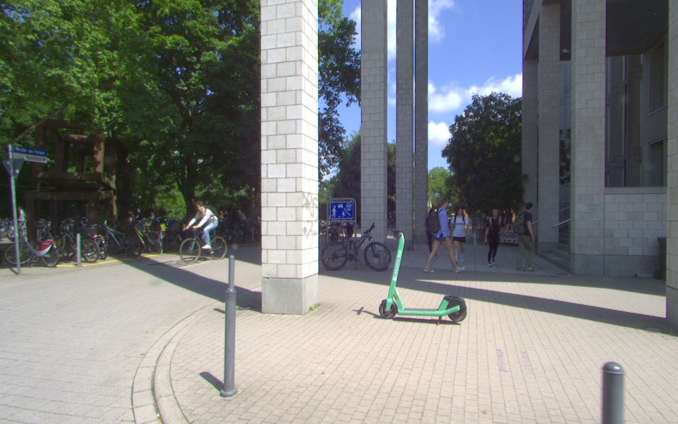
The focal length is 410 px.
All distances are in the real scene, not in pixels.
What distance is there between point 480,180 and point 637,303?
16.1m

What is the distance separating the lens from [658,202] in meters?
9.16

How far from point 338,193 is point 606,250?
4650 cm

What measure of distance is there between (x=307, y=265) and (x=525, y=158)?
1728cm

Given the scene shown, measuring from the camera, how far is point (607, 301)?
6.30m

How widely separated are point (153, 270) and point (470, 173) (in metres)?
17.8

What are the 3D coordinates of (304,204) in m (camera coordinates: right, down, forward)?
(-0.48, -0.11, 5.93)

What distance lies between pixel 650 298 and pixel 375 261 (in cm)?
625

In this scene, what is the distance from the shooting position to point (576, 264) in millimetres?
9686

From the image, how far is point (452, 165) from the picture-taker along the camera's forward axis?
92.5 ft

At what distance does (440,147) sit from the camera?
82.8 feet

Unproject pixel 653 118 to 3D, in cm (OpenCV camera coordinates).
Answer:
(1421, -406, 1797)

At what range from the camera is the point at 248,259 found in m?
13.2

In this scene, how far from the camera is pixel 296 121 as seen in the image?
5966 mm

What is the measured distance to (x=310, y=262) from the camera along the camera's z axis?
613cm

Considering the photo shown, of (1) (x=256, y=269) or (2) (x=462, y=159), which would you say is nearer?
(1) (x=256, y=269)

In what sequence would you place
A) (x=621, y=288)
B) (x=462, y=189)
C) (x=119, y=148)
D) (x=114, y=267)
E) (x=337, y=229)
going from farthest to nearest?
(x=462, y=189)
(x=337, y=229)
(x=119, y=148)
(x=114, y=267)
(x=621, y=288)

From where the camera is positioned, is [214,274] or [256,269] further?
[256,269]

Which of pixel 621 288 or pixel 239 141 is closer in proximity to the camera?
pixel 621 288

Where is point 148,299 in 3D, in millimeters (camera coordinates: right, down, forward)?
(-3312, 1462, 7349)

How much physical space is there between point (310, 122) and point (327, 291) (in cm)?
306

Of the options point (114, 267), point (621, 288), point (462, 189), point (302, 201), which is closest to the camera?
point (302, 201)

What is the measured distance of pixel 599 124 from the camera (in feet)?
31.3
